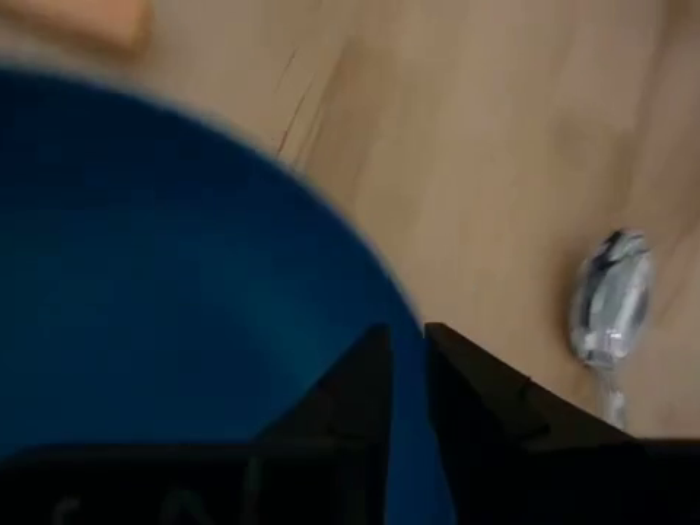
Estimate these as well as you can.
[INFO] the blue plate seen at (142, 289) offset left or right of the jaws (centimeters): left by 7
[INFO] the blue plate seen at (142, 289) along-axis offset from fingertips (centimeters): 2
